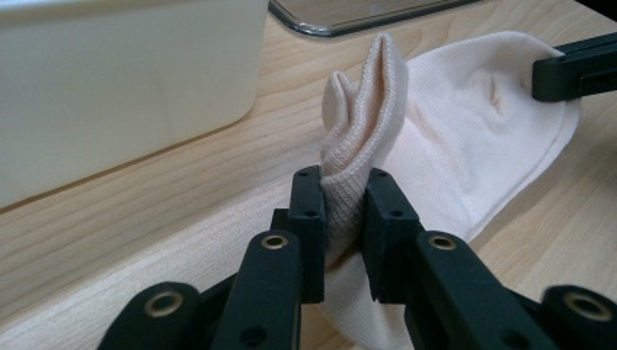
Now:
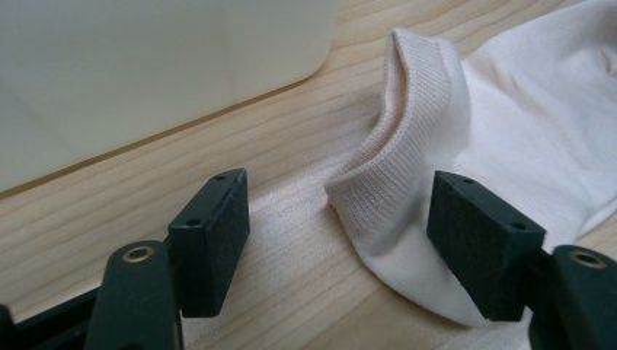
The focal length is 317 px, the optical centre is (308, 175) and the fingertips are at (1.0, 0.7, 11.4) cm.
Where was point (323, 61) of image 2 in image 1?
[250, 107]
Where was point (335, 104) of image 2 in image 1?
[260, 143]
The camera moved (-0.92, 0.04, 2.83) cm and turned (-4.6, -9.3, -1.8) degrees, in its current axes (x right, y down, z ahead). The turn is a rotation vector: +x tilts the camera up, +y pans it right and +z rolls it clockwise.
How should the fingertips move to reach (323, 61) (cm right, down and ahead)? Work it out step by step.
Same point in image 1: (250, 107)
Lens distortion: small
Corrected for the turn = (250, 107) rotated by (4.6, 9.3, 1.8) degrees = (304, 80)
Shift in x = 304 - 323 = -19 px
Pixels from centre = 304 - 308 = -4 px
Depth = (focal length * move right - pixels from centre * move ahead) / shift = (317 * (-0.92) - (-4) * 2.83) / (-19) = (-291.64 - (-11.32)) / (-19) = -280.32 / (-19) = 14.8 cm
Right of the camera = (x - centre x) * depth / focal length = (323 - 308) * 14.8 / 317 = 0.7 cm
Down from the camera = (y - centre y) * depth / focal length = (61 - 175) * 14.8 / 317 = -5.3 cm
From the fingertips = (right, down, depth) - fingertips = (0.7, -5.3, 14.8) - (1.0, 0.7, 11.4) = (-0.3, -6.0, 3.4) cm
Would closing now pinch that exact spot? no
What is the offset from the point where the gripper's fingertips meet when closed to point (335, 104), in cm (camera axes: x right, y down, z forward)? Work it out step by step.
Same point in image 1: (260, 143)
Lens distortion: small
Corrected for the turn = (260, 143) rotated by (4.6, 9.3, 1.8) degrees = (313, 117)
Shift in x = 313 - 335 = -22 px
Pixels from centre = 313 - 308 = 5 px
Depth = (focal length * move right - pixels from centre * move ahead) / shift = (317 * (-0.92) - 5 * 2.83) / (-22) = (-291.64 - 14.15) / (-22) = -305.79 / (-22) = 13.9 cm
Right of the camera = (x - centre x) * depth / focal length = (335 - 308) * 13.9 / 317 = 1.2 cm
Down from the camera = (y - centre y) * depth / focal length = (104 - 175) * 13.9 / 317 = -3.1 cm
From the fingertips = (right, down, depth) - fingertips = (1.2, -3.1, 13.9) - (1.0, 0.7, 11.4) = (0.2, -3.8, 2.5) cm
Would closing now pinch that exact spot? no
